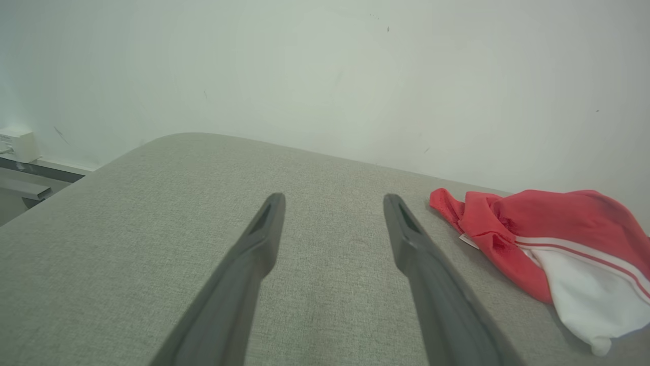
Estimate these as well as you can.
1. I need to know: is the garment at pixel <553, 238> over 20 inches from the camera?
No.
2. Work out how far pixel <227, 102> is from the camera's viewpoint.
Approx. 23.8 inches.
3. When you look at this photo, can you tell me which of the two, pixel <203, 126> or pixel <569, 282>, is positioned farther away from the camera that took it?
Pixel <203, 126>.
4. What is the distance between the camera and pixel <513, 316>?
Approx. 8.7 inches.
5. I'd like the distance from the camera to pixel <196, 195>.
Approx. 11.4 inches.
6. Can you tell how far pixel <246, 158> is from the camera?
Approx. 15.4 inches.
